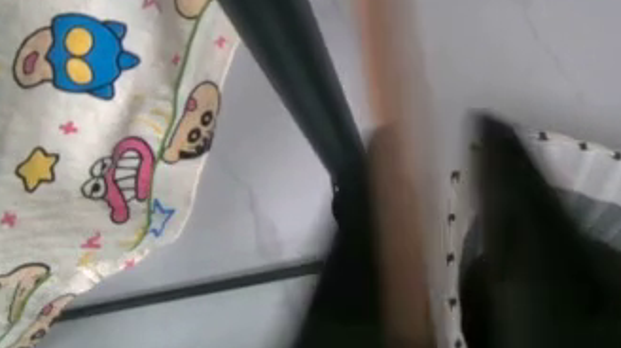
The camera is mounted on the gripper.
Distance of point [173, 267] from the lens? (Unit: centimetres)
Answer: roughly 109.1 cm
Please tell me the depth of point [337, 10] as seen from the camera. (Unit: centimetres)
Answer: roughly 115.6 cm
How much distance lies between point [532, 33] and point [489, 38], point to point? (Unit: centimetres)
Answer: roughly 8.1 cm
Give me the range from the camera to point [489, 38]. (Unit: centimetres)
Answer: roughly 109.0 cm
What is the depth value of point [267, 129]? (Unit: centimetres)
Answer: roughly 112.5 cm
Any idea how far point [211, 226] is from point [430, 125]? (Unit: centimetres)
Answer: roughly 42.0 cm
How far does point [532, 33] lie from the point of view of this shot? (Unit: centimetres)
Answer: roughly 107.6 cm
